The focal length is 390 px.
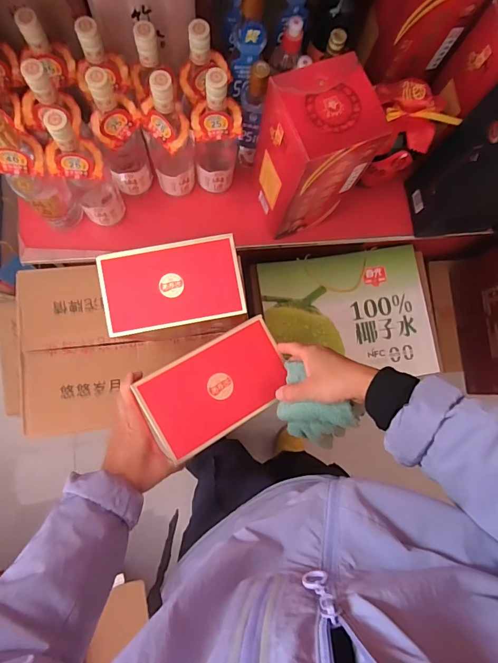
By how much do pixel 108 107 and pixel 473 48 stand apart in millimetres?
568

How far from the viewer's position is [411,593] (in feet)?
0.688

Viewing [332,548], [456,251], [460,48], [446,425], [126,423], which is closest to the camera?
[332,548]

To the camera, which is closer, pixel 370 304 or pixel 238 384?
pixel 238 384

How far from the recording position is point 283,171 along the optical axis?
59.1cm

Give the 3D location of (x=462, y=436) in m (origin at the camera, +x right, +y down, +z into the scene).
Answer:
(0.181, 0.089, 0.331)

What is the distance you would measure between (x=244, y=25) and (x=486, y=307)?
836 mm

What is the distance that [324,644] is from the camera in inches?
6.74

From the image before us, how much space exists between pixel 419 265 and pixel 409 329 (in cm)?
17.2

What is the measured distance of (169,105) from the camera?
1.773ft

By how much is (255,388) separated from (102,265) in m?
0.260

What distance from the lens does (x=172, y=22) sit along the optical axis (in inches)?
22.18

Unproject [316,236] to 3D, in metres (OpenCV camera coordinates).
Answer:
(0.146, -0.206, 0.845)

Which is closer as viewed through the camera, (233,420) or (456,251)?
(233,420)

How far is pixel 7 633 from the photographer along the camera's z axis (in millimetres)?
303

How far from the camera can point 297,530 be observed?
12.22 inches

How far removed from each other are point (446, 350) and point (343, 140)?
2.779 feet

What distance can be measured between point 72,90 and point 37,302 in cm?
38.0

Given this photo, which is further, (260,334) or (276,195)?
(276,195)

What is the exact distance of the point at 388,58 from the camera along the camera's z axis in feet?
2.246

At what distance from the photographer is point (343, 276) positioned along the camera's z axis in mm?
996

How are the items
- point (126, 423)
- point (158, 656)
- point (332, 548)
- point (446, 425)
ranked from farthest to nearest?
1. point (126, 423)
2. point (446, 425)
3. point (332, 548)
4. point (158, 656)

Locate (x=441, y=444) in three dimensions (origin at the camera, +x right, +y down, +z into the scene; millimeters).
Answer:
(169, 100, 344)
